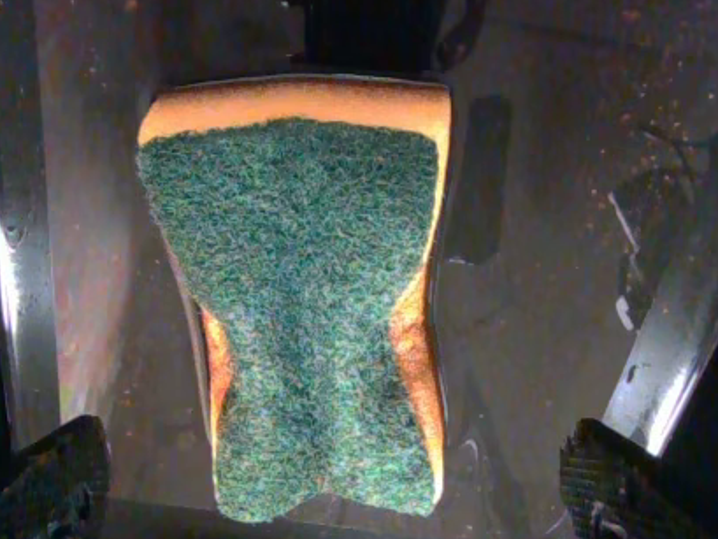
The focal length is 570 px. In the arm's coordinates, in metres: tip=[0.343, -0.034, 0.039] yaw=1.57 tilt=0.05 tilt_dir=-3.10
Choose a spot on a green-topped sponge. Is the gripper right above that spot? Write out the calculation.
Green-topped sponge: at (304, 281)
Going straight down, the gripper lands at: (332, 393)
Gap right in the picture: about -0.004 m
Gap up in the picture: about 0.024 m
Picture right, in the arm's axes = (cos(yaw), sin(yaw)) = (cos(1.57), sin(1.57)) = (0.001, 1.000)
Picture up, in the arm's axes = (-sin(yaw), cos(yaw)) = (-1.000, 0.001)
Move = gap right * picture right + gap up * picture up = -0.004 * (0.001, 1.000) + 0.024 * (-1.000, 0.001) = (-0.024, -0.004) m
Target = tip + move = (0.343, -0.034) + (-0.024, -0.004) = (0.319, -0.038) m
Length of the move = sqrt((-0.024)^2 + (-0.004)^2) = 0.024 m
Lined up (within 0.02 m)? 0.024 >= 0.02, so no
